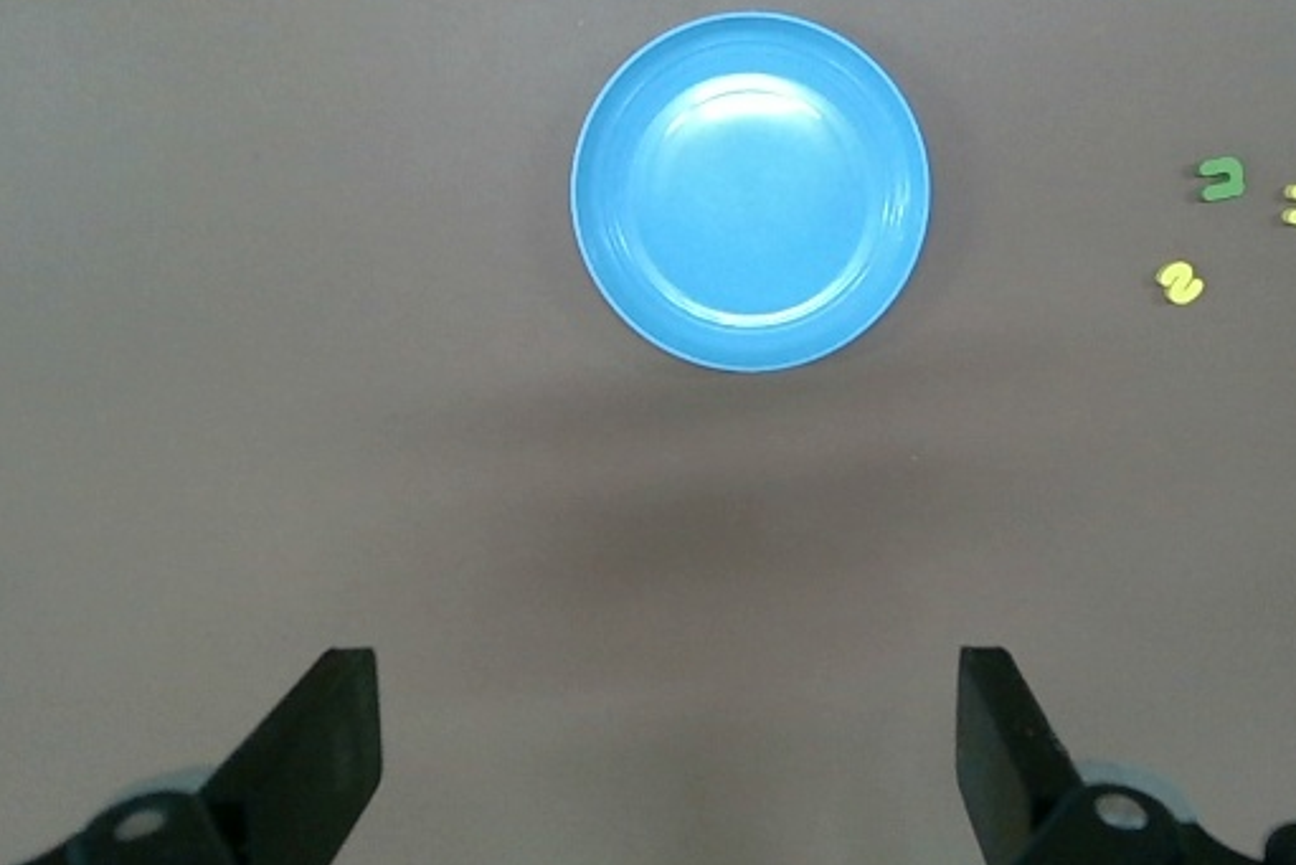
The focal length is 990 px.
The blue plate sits 560 mm from the camera.
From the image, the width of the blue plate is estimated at 197 mm.
